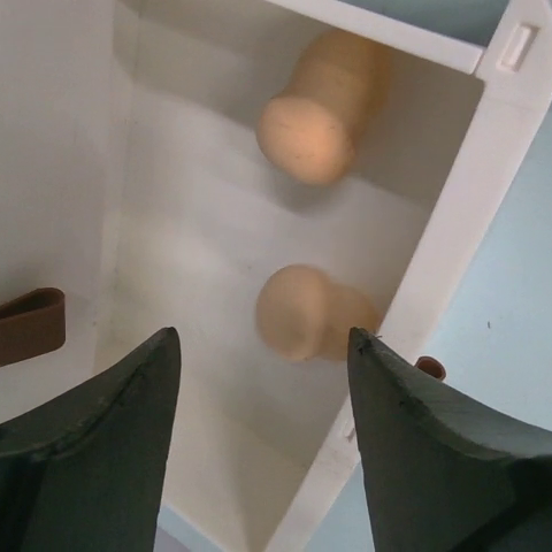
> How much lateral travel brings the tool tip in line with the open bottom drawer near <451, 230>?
4.7 cm to the right.
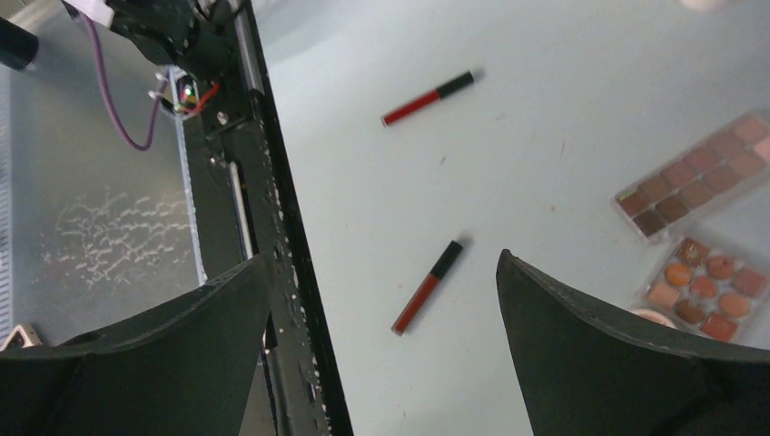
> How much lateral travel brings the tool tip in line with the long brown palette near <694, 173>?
25.8 cm to the right.
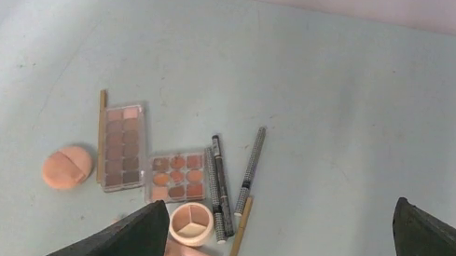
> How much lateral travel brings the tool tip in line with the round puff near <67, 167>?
25.9 cm to the left.
